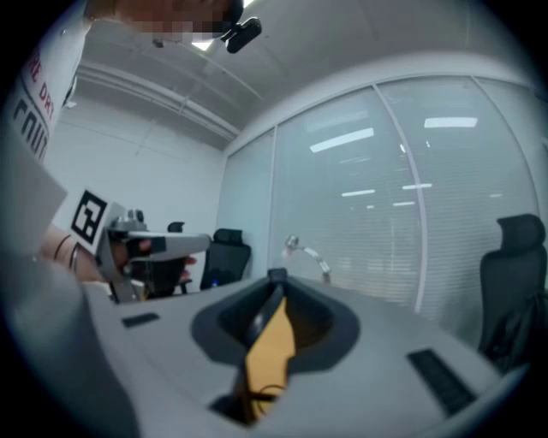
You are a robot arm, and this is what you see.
- real distance point (287, 226) to point (294, 233): 95 mm
- point (244, 228) camera depth: 1374 mm
- foreground pick, point (201, 260) vs point (287, 226): Point (287, 226)
- point (294, 233) depth estimate: 957 mm
- Euclidean point (201, 260)–point (244, 228): 989 mm
